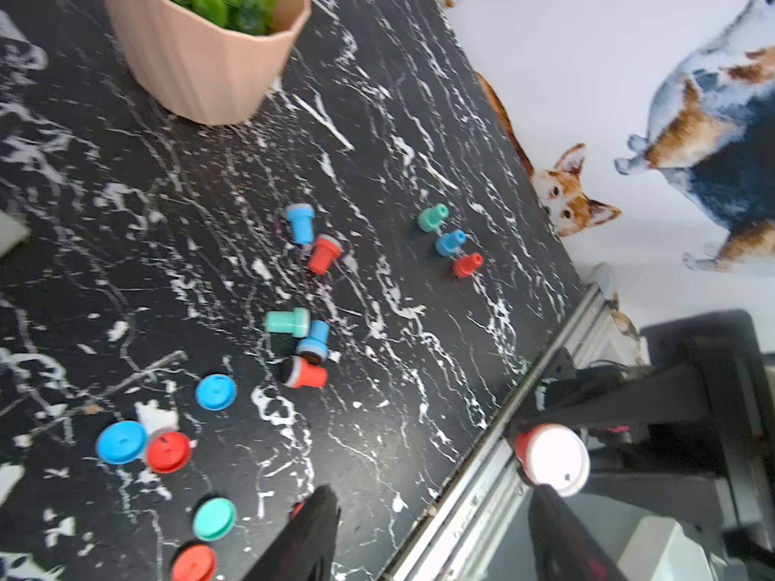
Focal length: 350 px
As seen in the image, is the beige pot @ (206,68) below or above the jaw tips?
above

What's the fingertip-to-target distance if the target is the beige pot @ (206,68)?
32 cm

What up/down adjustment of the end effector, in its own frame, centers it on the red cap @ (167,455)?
down by 12 cm

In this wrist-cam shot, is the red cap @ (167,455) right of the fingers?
no

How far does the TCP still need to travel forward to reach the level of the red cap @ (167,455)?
12 cm

